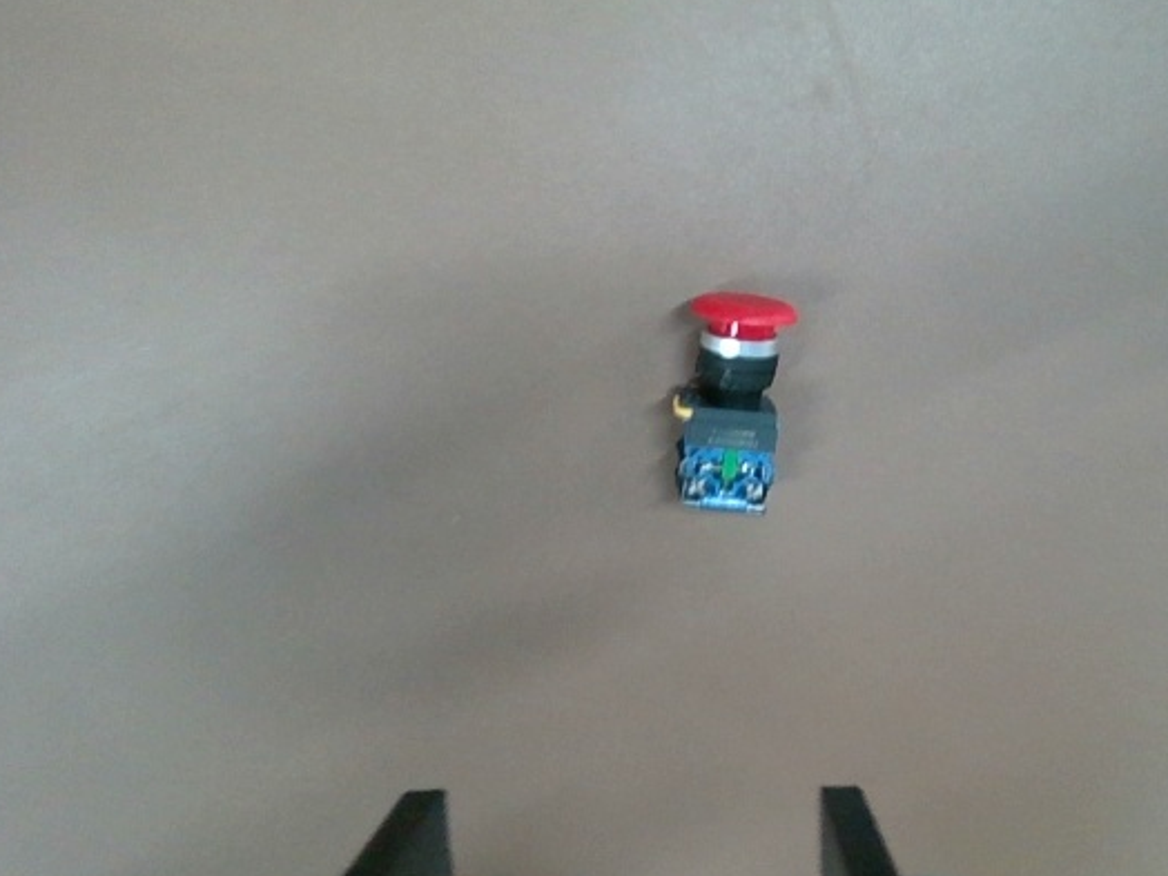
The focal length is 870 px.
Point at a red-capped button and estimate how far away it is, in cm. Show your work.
Location: (741, 315)
Endpoints: (701, 316), (796, 316)
Size in the image = 796 − 701 = 95 px
Physical size ≈ 3.5 cm
Depth = focal length × physical size ÷ size in the image = 870 × 3.5 ÷ 95 = 32.1 cm
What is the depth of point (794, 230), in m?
0.328
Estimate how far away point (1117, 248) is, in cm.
33.6
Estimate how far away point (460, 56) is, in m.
0.302
